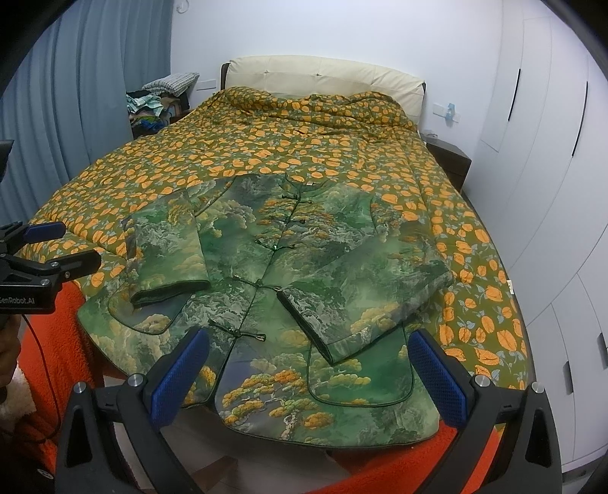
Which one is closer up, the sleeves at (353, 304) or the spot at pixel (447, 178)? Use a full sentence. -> Between the sleeves at (353, 304) and the spot at pixel (447, 178), the lens is nearest to the sleeves at (353, 304).
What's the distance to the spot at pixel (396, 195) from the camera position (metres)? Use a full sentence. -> The spot at pixel (396, 195) has a depth from the camera of 0.665m.
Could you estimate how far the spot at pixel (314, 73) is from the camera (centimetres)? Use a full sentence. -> From where the picture was taken, the spot at pixel (314, 73) is about 137.0cm away.
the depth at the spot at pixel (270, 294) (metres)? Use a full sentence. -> Seen from the camera, the spot at pixel (270, 294) lies at a depth of 0.368m.
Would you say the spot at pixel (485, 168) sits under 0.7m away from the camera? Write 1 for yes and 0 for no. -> 0
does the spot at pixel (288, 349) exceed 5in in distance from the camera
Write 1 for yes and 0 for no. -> 1
